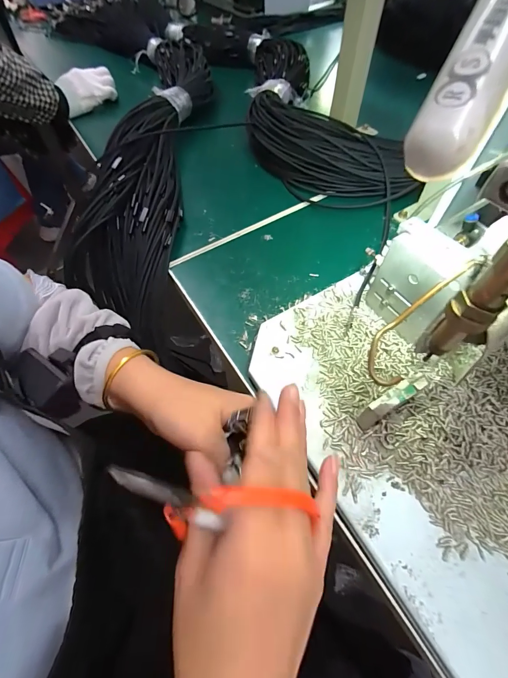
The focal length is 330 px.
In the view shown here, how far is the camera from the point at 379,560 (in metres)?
0.227

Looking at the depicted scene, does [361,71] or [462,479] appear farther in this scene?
[361,71]

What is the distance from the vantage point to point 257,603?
0.479 ft

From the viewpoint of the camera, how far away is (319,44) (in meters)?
0.827

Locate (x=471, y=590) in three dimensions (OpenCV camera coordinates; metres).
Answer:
(0.132, 0.150, 0.219)

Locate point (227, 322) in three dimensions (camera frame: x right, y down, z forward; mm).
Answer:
(-27, -20, 329)

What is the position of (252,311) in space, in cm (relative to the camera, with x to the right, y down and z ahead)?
(-0.2, -3.2, 33.5)

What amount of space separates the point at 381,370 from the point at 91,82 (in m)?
0.682

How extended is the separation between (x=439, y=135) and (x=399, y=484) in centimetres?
22.5

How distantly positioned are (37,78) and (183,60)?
265 mm

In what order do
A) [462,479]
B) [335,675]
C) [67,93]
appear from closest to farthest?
[462,479] → [335,675] → [67,93]

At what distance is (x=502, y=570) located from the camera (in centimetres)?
22.5

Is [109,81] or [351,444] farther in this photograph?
[109,81]

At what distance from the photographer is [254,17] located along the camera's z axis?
81.1 centimetres

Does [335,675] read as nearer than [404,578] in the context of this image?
No

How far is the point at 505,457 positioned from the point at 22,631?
31.7 centimetres

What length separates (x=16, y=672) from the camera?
17.1 cm

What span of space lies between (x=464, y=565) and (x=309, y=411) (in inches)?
5.17

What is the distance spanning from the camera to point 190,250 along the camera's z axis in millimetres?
382

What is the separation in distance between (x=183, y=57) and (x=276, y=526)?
2.505 ft

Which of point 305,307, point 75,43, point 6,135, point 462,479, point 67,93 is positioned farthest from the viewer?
point 6,135

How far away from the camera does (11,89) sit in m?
0.433

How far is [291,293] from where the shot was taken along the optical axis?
1.141 ft
